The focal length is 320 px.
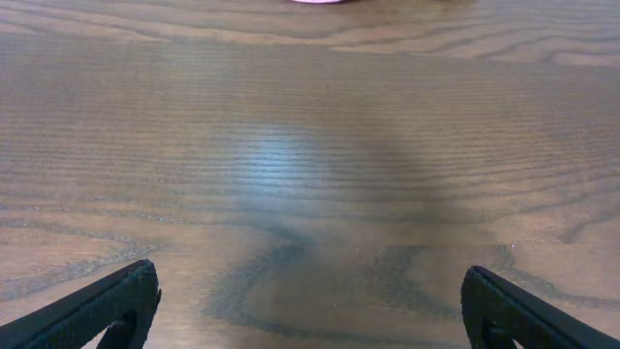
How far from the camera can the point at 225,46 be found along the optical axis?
0.879 ft

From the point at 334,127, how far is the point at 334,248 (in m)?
0.09

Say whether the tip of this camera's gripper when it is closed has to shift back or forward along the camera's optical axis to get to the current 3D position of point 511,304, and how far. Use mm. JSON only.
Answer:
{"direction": "back", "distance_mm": 22}

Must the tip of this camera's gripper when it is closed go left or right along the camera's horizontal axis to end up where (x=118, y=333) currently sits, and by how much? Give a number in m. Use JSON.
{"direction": "left", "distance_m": 0.049}

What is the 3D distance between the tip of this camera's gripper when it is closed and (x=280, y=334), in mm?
87

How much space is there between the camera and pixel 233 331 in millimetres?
163

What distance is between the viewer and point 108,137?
8.43 inches

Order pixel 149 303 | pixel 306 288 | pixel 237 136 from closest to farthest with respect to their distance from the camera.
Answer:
pixel 149 303
pixel 306 288
pixel 237 136

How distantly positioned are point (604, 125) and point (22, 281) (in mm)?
423

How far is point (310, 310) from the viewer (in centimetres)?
17.2

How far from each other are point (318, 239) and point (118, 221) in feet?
0.39

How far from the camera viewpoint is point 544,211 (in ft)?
0.71

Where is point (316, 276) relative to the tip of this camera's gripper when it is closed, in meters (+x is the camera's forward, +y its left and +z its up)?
(0.086, -0.005, -0.025)

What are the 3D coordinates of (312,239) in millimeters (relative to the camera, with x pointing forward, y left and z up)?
(191, -3, -41)

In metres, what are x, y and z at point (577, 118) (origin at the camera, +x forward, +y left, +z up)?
(0.263, -0.229, 0.046)

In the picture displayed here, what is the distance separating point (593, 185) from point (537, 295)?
107 mm

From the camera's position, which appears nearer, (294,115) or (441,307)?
(441,307)

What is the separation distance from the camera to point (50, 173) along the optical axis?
197 mm

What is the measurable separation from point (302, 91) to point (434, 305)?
175mm

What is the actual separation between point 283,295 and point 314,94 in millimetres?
151

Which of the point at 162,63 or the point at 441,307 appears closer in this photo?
the point at 441,307

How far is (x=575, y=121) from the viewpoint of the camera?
0.857ft

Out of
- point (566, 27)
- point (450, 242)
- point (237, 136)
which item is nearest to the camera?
point (450, 242)

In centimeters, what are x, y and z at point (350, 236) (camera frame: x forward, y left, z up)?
(19.5, -2.7, -3.9)

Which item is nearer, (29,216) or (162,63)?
(29,216)

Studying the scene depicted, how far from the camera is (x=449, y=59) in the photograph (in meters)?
0.28

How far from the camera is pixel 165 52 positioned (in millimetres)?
258
